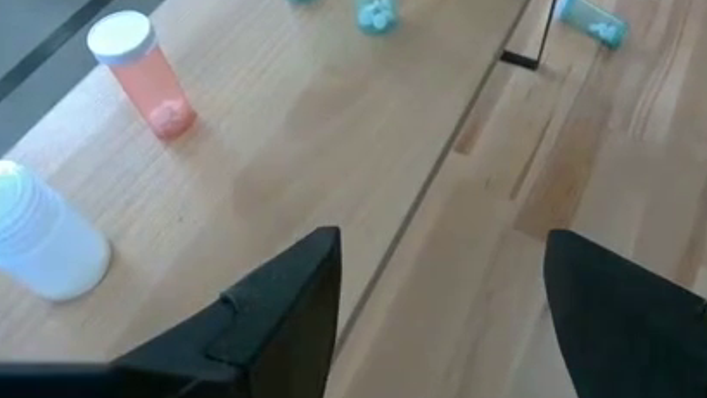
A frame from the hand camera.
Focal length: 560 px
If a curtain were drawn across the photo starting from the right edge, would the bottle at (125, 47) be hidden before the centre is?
no
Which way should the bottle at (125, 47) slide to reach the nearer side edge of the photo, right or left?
left
